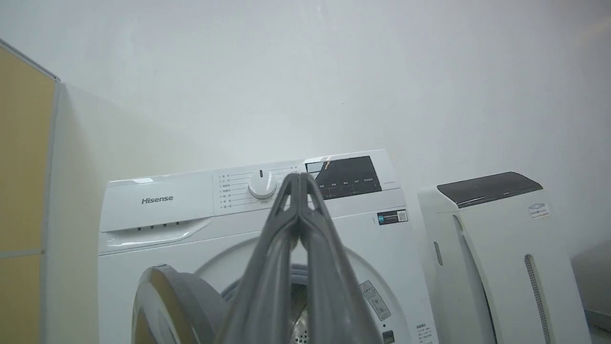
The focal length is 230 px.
1. Which would the camera see as farther away: the point at column 44, row 246 or the point at column 135, row 255?
point at column 44, row 246
2. Please identify which of the point at column 215, row 198 and the point at column 332, row 119 is nearest the camera.
point at column 215, row 198
3. depth from camera for the point at column 56, row 52
(in cm) Number only.
98.3
4. From the viewpoint of this shot, is the point at column 217, row 284 under 30 cm away? Reply YES or NO.
NO
5. Distance of the point at column 217, row 123 from the lens in cm? Number only.
101.2
